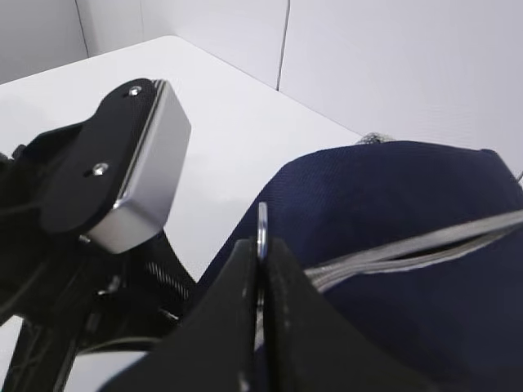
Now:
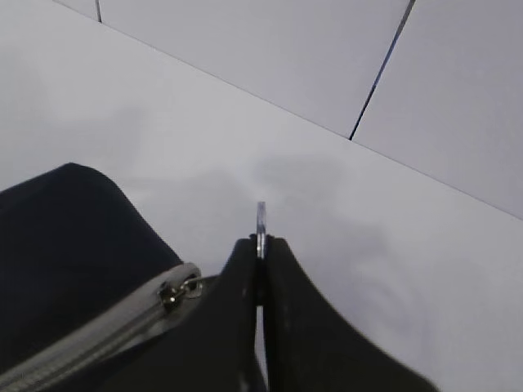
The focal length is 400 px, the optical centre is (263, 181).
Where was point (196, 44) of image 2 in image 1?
[368, 117]
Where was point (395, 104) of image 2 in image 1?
out of view
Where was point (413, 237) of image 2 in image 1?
out of view
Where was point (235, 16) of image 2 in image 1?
[412, 99]
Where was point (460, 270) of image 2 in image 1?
out of view
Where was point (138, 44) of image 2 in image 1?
[315, 114]
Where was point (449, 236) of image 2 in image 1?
out of view
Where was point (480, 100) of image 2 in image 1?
out of view
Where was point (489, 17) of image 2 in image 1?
out of view
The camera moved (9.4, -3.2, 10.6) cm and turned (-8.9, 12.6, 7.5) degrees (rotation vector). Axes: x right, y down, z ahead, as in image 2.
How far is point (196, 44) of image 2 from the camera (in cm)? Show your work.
Match in image 1: (368, 117)
Lens distortion: small
With the camera's turn undone = (368, 117) rotated by (8.9, -12.6, -7.5) degrees = (267, 46)
Disparity in x = 267 − 196 = 71 px
Pixels from centre = 267 − 263 = 4 px
Depth = (focal length × move right − pixels from centre × move ahead) / disparity = (400 × 9.4 − 4 × 10.6) / 71 = (3760 − 42.4) / 71 = 3717.6 / 71 = 52.4 cm
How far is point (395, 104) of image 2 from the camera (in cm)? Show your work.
Match in image 1: out of view, so can't triangulate
Depth by eye ≈ 44.0 cm
